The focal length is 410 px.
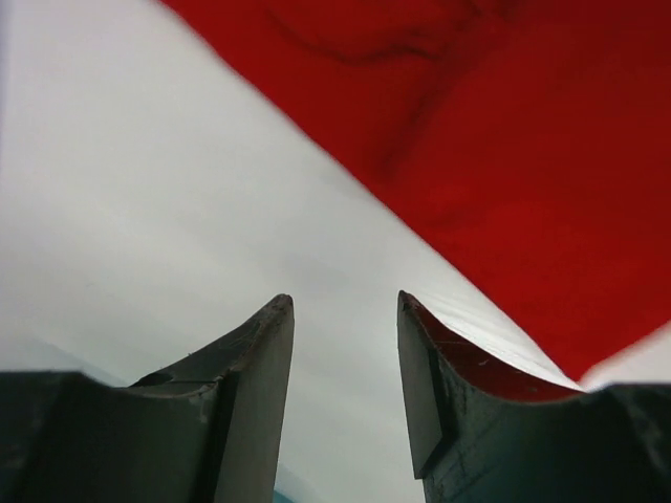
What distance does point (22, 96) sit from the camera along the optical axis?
31.3 cm

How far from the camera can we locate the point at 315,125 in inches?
9.85

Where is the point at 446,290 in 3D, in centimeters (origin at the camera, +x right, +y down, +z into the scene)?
(6.5, 2.4, 25.4)

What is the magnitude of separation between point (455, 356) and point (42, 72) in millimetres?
362

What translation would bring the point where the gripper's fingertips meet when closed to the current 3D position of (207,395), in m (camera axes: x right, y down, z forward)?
(-0.022, 0.003, -0.086)

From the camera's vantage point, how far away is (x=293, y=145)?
0.26 m

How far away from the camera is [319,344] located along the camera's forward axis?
28.9 cm

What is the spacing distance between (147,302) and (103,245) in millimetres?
57

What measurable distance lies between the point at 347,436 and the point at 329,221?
16.1 cm

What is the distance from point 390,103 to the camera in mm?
233

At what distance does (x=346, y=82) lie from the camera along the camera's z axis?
9.31 inches

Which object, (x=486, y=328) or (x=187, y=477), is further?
(x=486, y=328)

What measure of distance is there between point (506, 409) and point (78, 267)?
1.231ft

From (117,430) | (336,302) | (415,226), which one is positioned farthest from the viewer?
(336,302)

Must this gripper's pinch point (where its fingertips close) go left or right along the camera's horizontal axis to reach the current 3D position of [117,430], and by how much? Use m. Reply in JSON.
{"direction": "left", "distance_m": 0.025}

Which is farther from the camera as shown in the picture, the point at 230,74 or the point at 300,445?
the point at 300,445

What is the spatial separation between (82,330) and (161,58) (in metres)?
0.24

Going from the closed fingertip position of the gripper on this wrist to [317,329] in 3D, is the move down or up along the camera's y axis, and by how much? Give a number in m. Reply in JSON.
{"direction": "down", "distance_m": 0.035}

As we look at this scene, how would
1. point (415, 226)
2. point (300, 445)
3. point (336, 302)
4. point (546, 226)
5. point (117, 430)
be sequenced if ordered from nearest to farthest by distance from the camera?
point (117, 430)
point (546, 226)
point (415, 226)
point (336, 302)
point (300, 445)

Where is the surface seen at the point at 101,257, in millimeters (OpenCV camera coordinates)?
(-194, 4, 328)

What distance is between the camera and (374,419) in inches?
11.49

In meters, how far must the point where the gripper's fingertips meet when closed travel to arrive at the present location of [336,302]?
0.13

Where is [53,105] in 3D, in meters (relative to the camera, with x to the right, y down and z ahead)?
(-0.217, -0.111, 0.306)

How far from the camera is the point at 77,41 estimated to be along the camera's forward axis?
11.30 inches

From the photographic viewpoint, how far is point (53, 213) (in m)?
0.33
